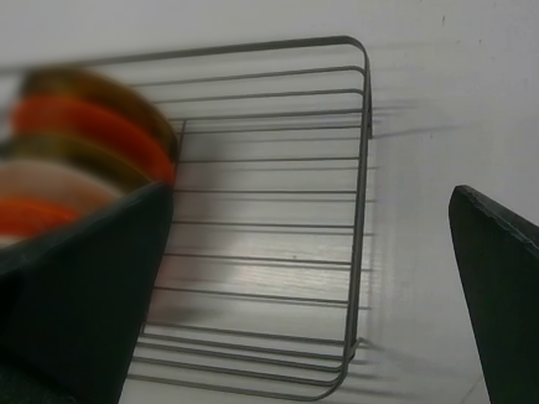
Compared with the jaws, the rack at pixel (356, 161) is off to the right.
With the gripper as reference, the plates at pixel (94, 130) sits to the left.
